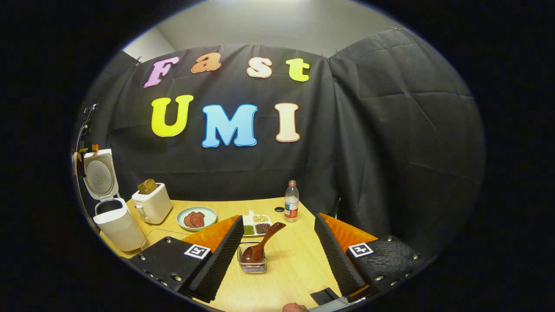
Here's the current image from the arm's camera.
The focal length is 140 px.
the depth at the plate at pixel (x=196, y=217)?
20.0 inches
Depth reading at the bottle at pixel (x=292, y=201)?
21.8 inches
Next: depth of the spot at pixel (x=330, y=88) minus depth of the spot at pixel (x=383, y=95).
14.1 inches
